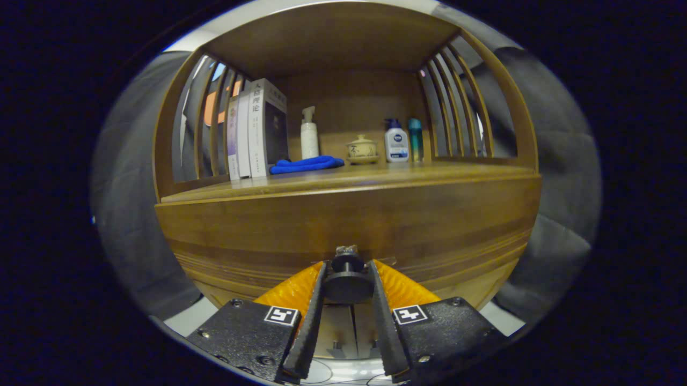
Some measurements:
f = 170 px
**Is the surface at (x=305, y=207) out past 300 mm from the camera? Reply YES or NO.**
NO

**please estimate depth for the surface at (x=254, y=214)
Give it in mm.**
Looks like 135 mm.

**Say how far the surface at (x=229, y=199) is from the surface at (x=490, y=183). Give it in mm.**
Close to 249 mm.

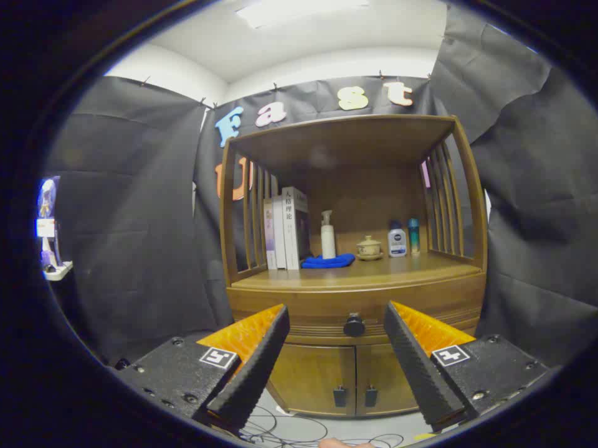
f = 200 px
**Is the surface at (x=418, y=264) out past 1000 mm from the camera? Reply YES or NO.**
NO

**please estimate depth for the surface at (x=373, y=203)
Give it in mm.**
Looks like 653 mm.

**Say how far the surface at (x=373, y=203) is from the surface at (x=180, y=185). Give it in mm.**
Close to 1097 mm.

